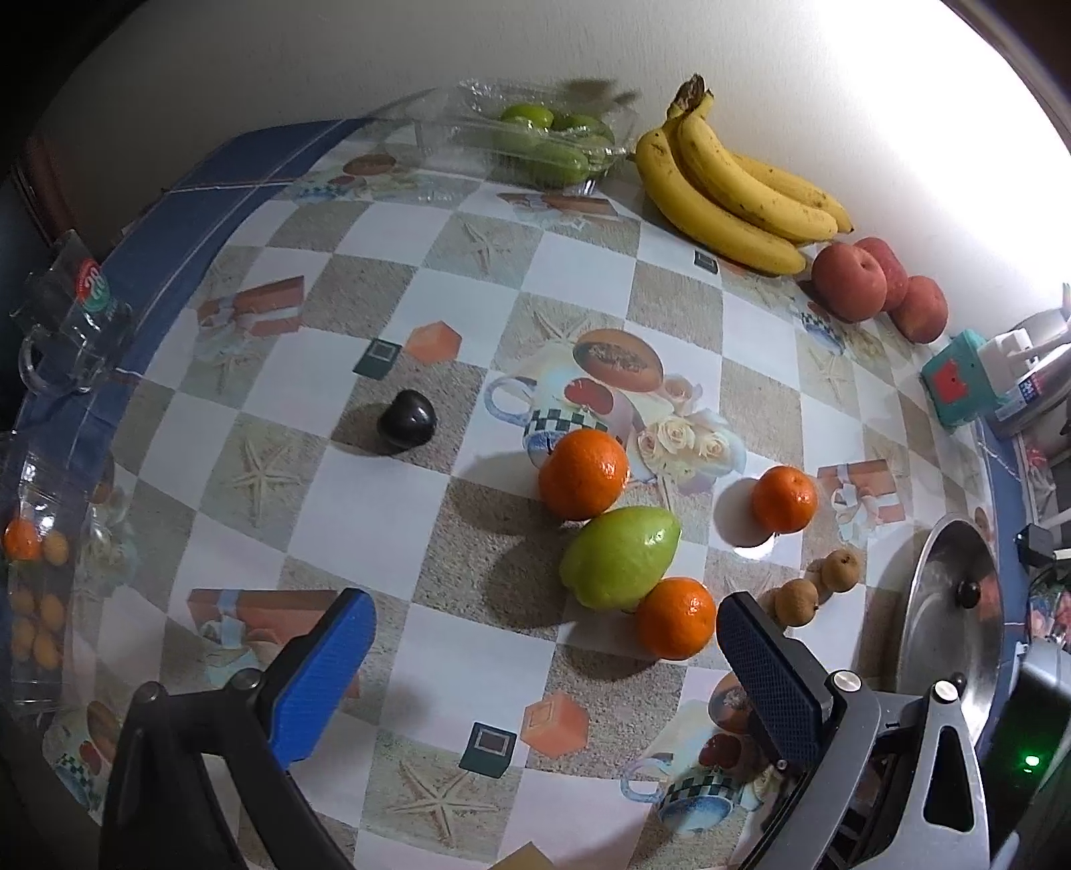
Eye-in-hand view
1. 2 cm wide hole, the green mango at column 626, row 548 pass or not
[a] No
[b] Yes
a
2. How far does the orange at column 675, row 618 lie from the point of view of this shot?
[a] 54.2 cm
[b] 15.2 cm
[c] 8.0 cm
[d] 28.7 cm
b
